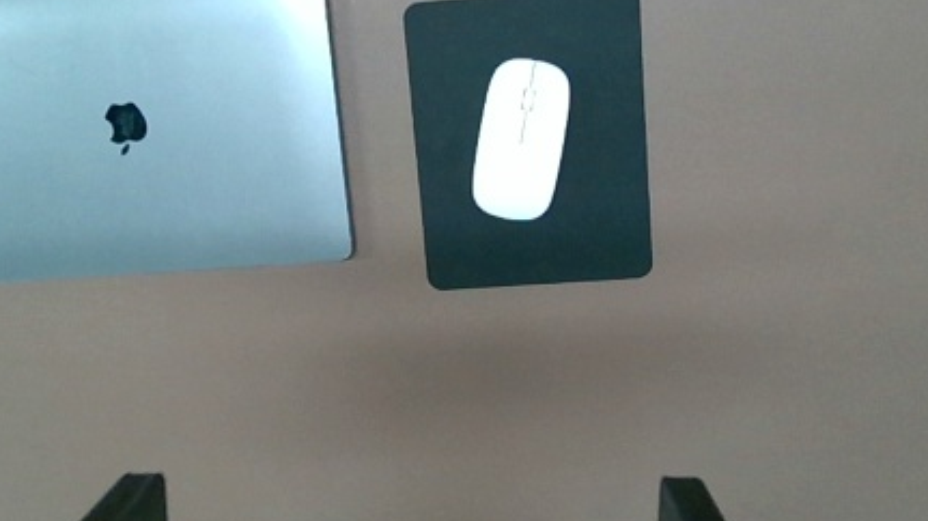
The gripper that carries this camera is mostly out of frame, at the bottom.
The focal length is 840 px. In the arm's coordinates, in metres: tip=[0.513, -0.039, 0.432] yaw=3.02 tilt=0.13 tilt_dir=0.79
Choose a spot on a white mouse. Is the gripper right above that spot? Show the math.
White mouse: at (519, 145)
Going straight down, the gripper lands at: (503, 150)
Offset right in the image ~ 0.013 m
Offset up in the image ~ 0.005 m
Image right, in the arm's axes = (cos(yaw), sin(yaw)) = (cos(3.02), sin(3.02)) = (-0.993, 0.121)
Image up, in the arm's axes = (-sin(yaw), cos(yaw)) = (-0.121, -0.993)
Move = offset right * image right + offset up * image up = 0.013 * (-0.993, 0.121) + 0.005 * (-0.121, -0.993) = (-0.014, -0.003) m
Goal = tip + move = (0.513, -0.039) + (-0.014, -0.003) = (0.499, -0.042) m
Distance to move = sqrt((-0.014)**2 + (-0.003)**2) = 0.014 m
Lined up (within 0.02 m)? 0.014 < 0.02, so yes
